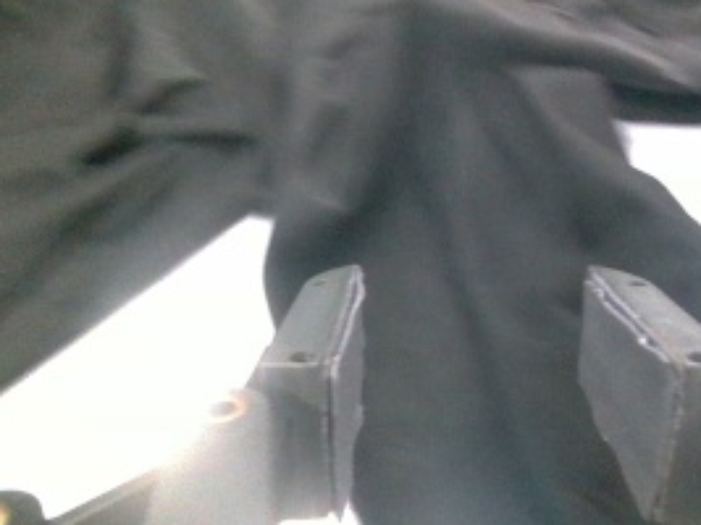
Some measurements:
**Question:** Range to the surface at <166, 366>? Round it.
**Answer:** 16 centimeters

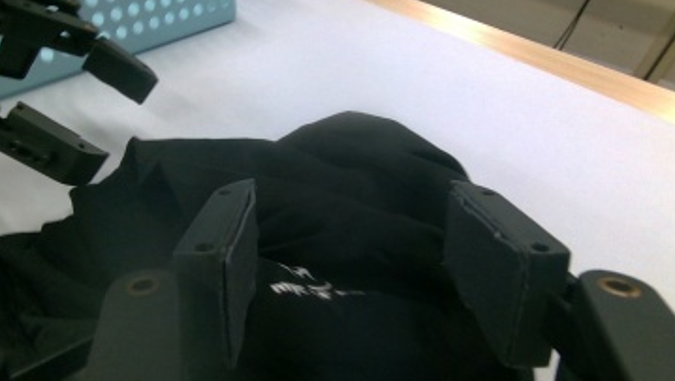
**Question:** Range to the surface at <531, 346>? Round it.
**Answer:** 8 centimeters

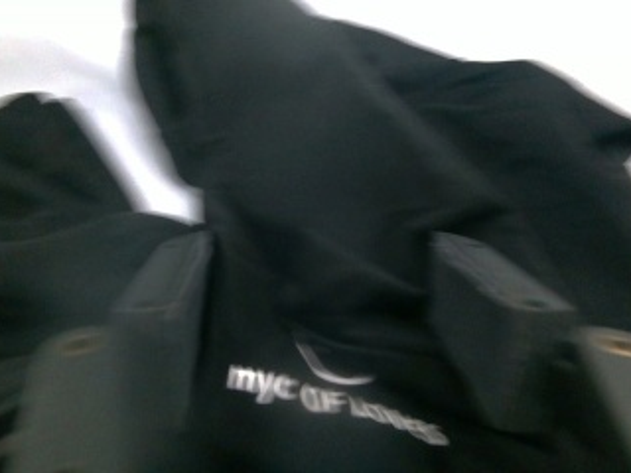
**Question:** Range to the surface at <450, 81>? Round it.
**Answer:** 21 centimeters

